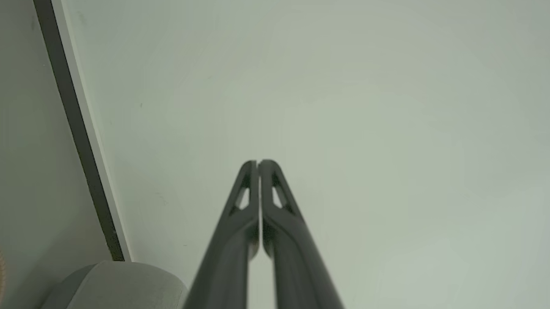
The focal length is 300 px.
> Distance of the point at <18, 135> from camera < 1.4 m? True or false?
true
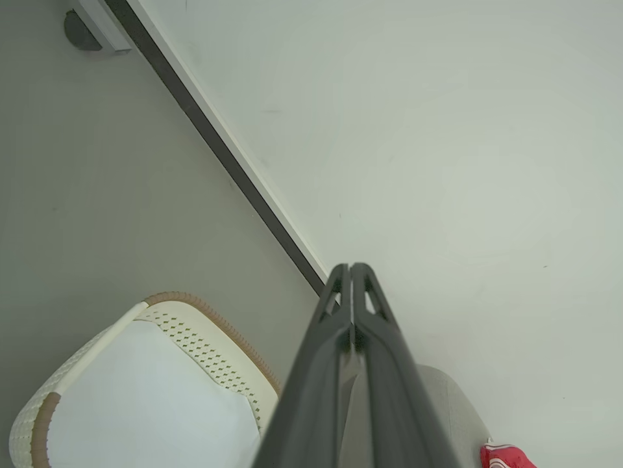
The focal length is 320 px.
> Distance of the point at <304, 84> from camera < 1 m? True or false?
true
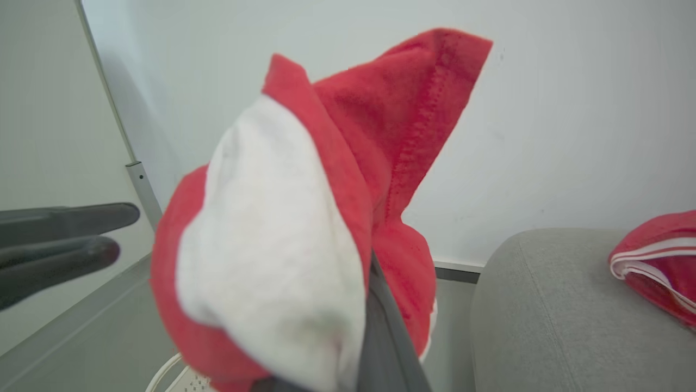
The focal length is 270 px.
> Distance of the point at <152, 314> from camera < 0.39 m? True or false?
false
